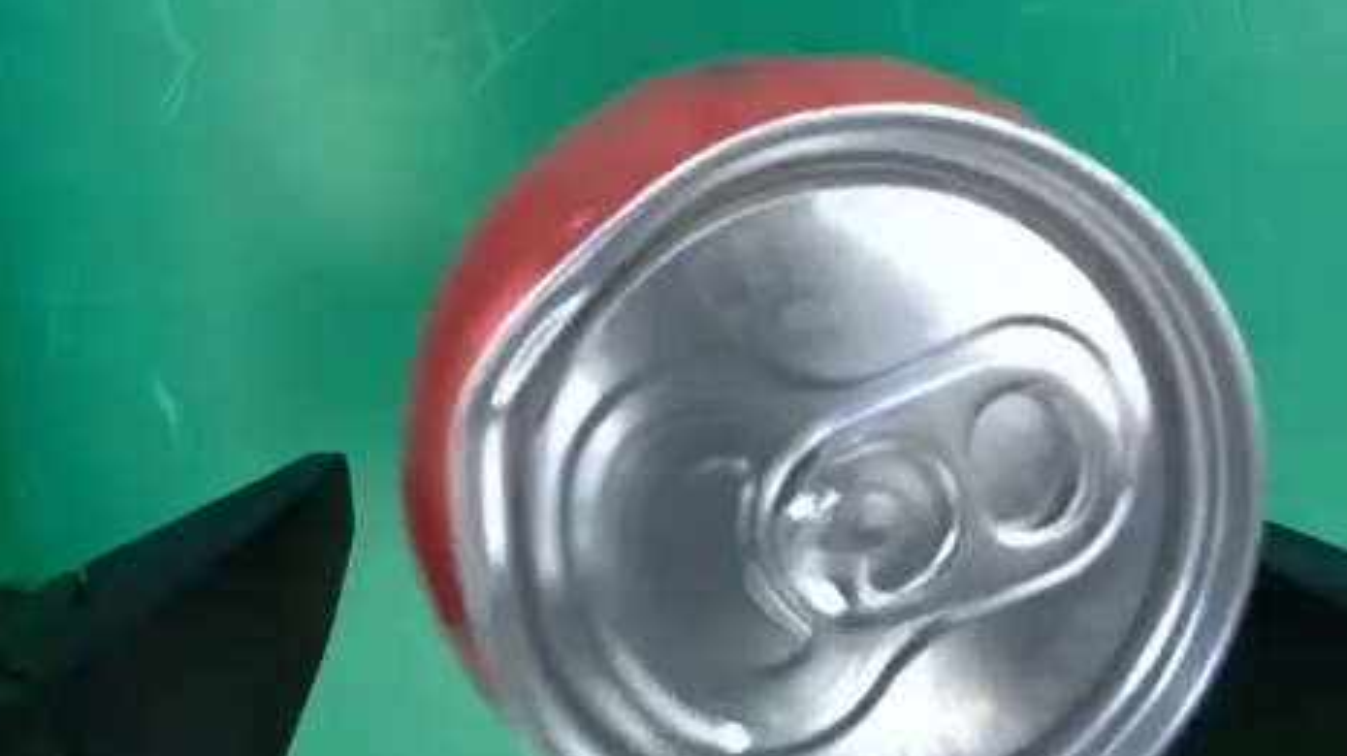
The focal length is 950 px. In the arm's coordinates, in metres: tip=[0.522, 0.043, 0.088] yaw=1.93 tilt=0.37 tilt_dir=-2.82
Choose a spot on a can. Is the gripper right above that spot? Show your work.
Can: pixel (830, 455)
Spot straight below the gripper: (698, 497)
Error right in the picture ≈ 0.008 m
Error up in the picture ≈ 0.009 m
Picture right, in the arm's axes = (cos(yaw), sin(yaw)) = (cos(1.93), sin(1.93)) = (-0.352, 0.936)
Picture up, in the arm's axes = (-sin(yaw), cos(yaw)) = (-0.936, -0.352)
Move = error right · picture right + error up · picture up = 0.008 · (-0.352, 0.936) + 0.009 · (-0.936, -0.352) = (-0.011, 0.004) m
Target = tip + move = (0.522, 0.043) + (-0.011, 0.004) = (0.511, 0.047) m
Length of the move = √((-0.011)² + 0.004²) = 0.012 m
Lined up (within 0.02 m)? 0.012 < 0.02, so yes
